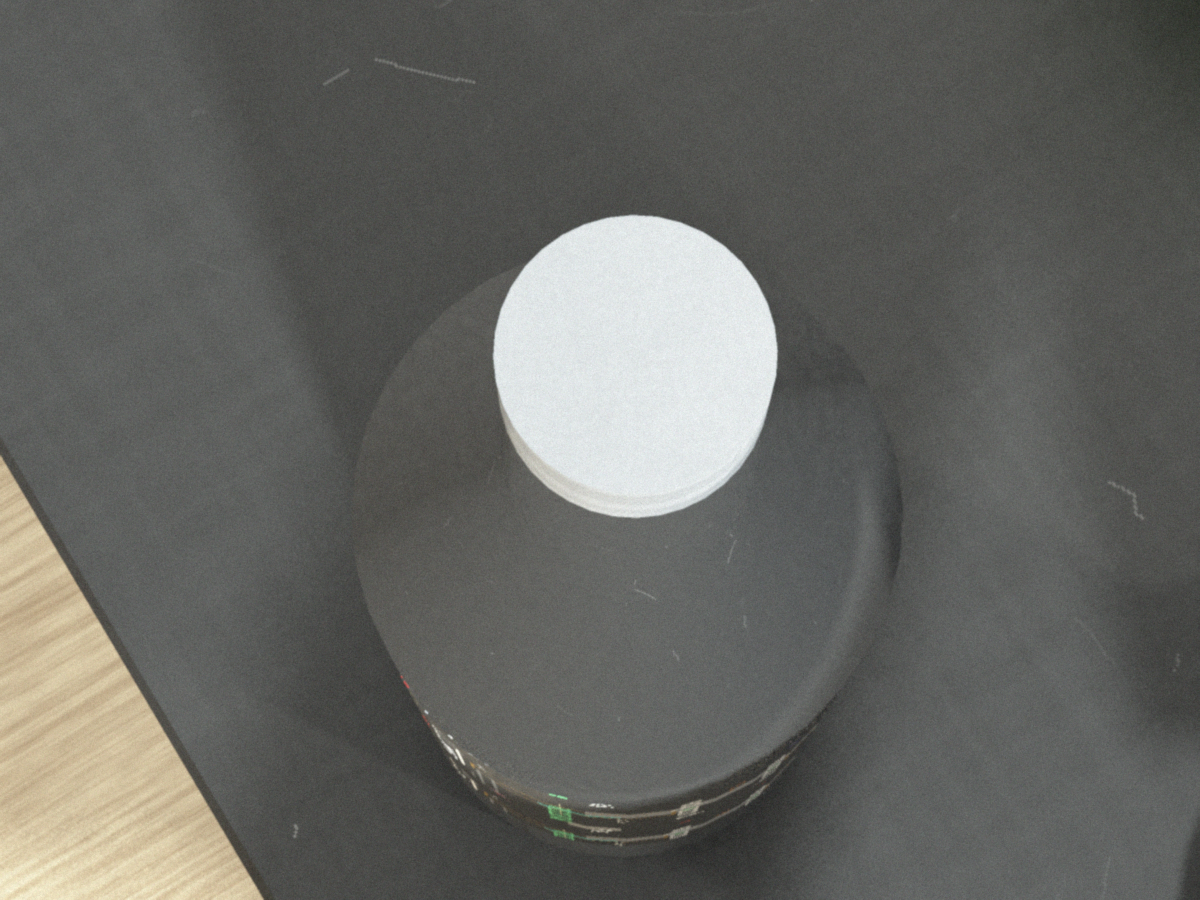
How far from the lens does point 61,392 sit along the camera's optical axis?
67.9 cm

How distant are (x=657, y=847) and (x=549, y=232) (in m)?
0.123

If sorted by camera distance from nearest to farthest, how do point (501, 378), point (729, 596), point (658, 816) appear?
point (501, 378)
point (729, 596)
point (658, 816)

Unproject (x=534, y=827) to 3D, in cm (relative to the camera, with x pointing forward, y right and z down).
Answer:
(62.9, -1.2, 6.7)

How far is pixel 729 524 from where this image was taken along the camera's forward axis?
42.8cm

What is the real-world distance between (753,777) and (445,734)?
4.7 cm

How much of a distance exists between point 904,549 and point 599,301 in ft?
1.007

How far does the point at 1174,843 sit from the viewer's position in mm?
665

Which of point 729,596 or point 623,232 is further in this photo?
point 729,596

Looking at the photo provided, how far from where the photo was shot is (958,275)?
68.3 cm

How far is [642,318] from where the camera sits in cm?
37.5

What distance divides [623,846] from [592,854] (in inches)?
1.42

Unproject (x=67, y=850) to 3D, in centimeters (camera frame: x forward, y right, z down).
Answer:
(127.3, -19.1, 14.4)

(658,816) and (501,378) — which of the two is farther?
(658,816)

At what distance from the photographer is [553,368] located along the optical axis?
0.374 metres

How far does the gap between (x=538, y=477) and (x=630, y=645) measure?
64 millimetres

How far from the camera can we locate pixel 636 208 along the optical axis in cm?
68.5

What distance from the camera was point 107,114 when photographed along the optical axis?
688mm

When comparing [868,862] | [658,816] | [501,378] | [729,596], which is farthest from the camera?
[868,862]

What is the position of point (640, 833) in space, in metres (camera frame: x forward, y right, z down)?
(0.590, 0.007, 0.064)

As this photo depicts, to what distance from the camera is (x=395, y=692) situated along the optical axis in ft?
2.198

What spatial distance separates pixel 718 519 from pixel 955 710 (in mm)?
263
